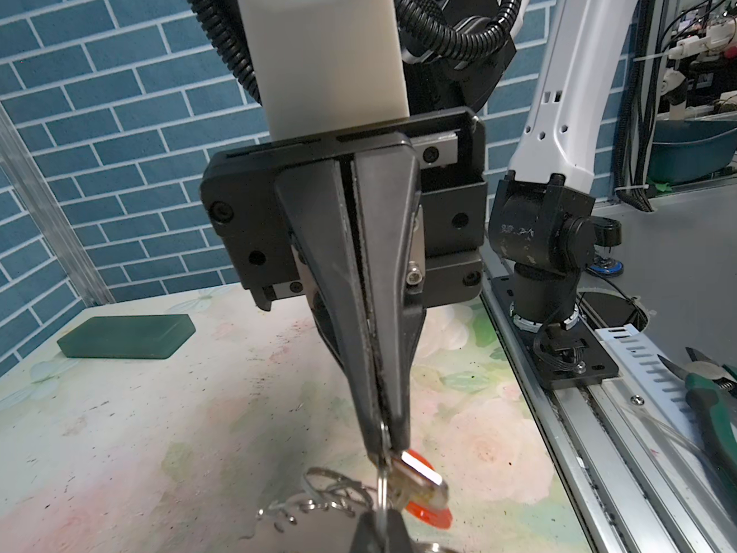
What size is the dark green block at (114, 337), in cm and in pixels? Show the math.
Physical size ≈ 20.3 cm
Edge pixels: (58, 339), (190, 336)
Apparent size = √((190 - 58)² + (339 - 336)²) = 132 px
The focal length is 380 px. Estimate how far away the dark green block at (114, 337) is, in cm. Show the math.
Depth = focal length · physical size / apparent size = 380 · 20.3 / 132 = 58.4 cm
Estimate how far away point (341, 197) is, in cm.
10.4
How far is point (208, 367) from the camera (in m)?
0.48
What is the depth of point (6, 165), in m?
0.62
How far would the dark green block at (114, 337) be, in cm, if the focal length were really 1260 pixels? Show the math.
Depth = focal length · physical size / apparent size = 1260 · 20.3 / 132 = 193.8 cm
